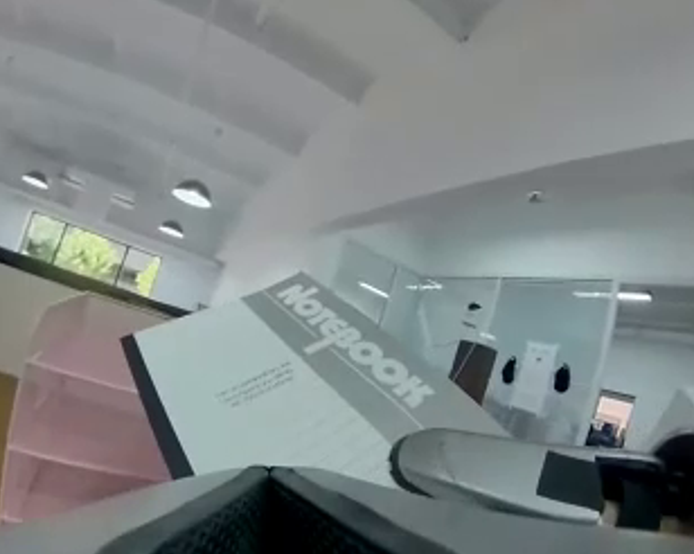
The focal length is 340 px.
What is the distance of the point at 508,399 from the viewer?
3250 mm

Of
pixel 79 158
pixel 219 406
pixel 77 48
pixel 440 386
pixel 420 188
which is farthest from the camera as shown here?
pixel 79 158

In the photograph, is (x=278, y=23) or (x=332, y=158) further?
(x=332, y=158)

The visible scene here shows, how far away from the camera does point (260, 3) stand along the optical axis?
8.274ft

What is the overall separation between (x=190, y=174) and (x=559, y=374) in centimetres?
557.1

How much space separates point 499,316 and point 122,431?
3.93m

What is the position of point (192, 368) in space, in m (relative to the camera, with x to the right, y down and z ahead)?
(-0.079, 0.048, 0.160)

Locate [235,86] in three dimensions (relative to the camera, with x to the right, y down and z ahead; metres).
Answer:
(-1.209, -2.257, 3.576)

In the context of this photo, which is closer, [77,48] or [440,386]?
[440,386]

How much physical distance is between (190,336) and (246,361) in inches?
1.51

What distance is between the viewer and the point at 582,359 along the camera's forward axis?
111.71 inches

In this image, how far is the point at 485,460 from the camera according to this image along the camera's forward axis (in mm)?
115

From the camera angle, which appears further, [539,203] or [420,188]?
[539,203]

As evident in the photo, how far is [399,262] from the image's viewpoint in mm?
4692

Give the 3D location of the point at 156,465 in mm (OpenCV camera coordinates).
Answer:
(-168, 174, 252)

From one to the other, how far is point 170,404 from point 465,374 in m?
1.68

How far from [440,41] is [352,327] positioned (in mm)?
3174

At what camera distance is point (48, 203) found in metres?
4.56

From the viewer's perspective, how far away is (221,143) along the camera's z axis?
4.47 metres

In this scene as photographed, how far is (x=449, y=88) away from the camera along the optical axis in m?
2.39

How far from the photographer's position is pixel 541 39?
1.78m

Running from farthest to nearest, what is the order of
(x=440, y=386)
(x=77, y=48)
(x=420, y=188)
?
(x=77, y=48) → (x=420, y=188) → (x=440, y=386)

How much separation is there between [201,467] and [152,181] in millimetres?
6292
